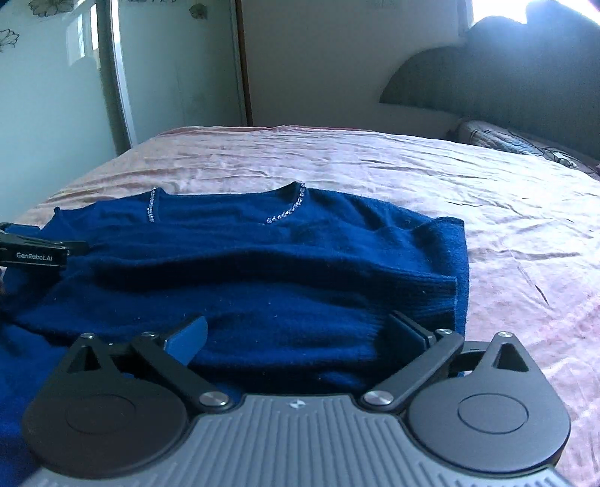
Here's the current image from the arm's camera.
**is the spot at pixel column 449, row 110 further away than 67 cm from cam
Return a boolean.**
true

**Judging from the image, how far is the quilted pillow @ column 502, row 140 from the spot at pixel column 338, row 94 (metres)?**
0.844

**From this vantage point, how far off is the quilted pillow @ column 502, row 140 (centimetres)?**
61.7

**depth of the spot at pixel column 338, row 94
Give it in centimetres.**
120.7

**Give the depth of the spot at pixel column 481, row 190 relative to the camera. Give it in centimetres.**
29.2

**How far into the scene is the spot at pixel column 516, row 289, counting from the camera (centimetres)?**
15.7

